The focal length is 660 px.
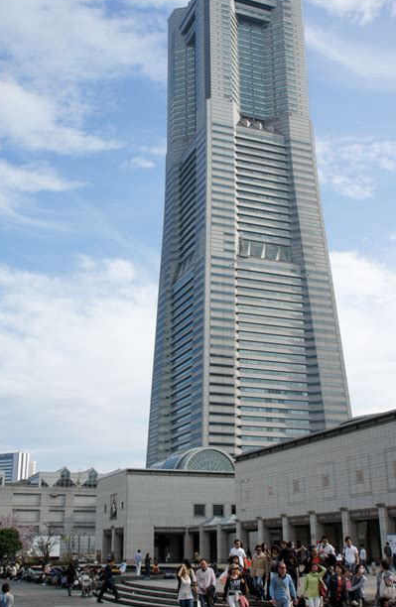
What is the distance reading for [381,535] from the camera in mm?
49690

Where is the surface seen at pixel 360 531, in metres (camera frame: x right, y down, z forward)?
(13.10, 18.37, 53.60)

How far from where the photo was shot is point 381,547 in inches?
2016

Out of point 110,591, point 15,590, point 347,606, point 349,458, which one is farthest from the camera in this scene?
point 349,458

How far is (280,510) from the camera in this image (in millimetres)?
63592

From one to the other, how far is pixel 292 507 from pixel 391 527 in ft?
44.8

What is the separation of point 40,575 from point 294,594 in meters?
42.5

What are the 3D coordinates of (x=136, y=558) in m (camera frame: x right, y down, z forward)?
(-4.89, 20.32, 52.81)

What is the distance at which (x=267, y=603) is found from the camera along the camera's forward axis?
939 inches

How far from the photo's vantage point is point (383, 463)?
4983 centimetres

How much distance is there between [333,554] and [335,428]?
33.4 metres

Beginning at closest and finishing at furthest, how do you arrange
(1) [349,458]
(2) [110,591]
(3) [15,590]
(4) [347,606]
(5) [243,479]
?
(4) [347,606] < (2) [110,591] < (3) [15,590] < (1) [349,458] < (5) [243,479]

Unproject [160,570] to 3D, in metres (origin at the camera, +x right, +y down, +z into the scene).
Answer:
(-3.14, 22.30, 55.42)

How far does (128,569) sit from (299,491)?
17.8 m

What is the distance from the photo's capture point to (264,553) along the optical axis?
24591 millimetres

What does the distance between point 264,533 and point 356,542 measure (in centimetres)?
1496

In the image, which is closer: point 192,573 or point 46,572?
point 192,573

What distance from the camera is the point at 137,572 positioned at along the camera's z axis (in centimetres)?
5019

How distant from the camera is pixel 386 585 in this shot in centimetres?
1805

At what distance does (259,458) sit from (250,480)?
111 inches

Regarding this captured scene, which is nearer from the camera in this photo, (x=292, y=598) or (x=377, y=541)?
(x=292, y=598)

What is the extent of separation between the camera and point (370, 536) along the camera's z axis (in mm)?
53298

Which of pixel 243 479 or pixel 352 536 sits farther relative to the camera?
pixel 243 479
